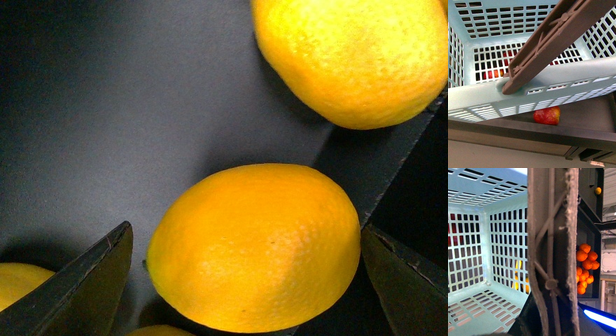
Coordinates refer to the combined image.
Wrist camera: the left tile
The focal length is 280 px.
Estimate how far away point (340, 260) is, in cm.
9.4
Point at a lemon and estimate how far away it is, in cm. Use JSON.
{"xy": [256, 246], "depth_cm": 8.7}
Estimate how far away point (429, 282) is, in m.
0.07
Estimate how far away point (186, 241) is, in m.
0.09
